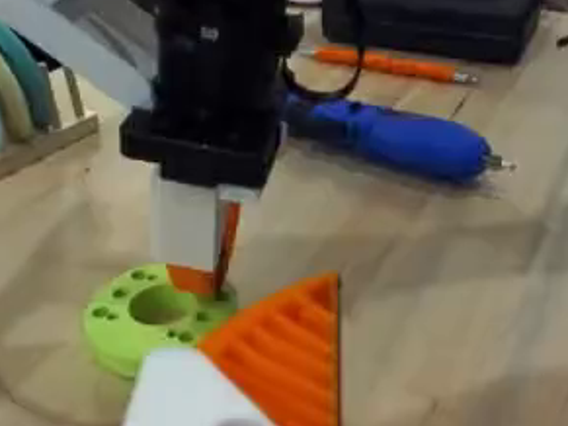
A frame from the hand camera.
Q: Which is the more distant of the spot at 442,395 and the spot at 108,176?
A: The spot at 108,176.
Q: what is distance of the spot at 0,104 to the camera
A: 57.5 cm.
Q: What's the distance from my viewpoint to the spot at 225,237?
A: 37.5 cm.
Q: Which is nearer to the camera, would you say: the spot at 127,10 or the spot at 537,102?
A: The spot at 127,10.
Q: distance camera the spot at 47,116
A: 61.8 cm.
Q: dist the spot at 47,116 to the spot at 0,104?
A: 4.8 cm.
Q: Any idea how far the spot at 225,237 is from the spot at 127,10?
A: 11.9 cm.
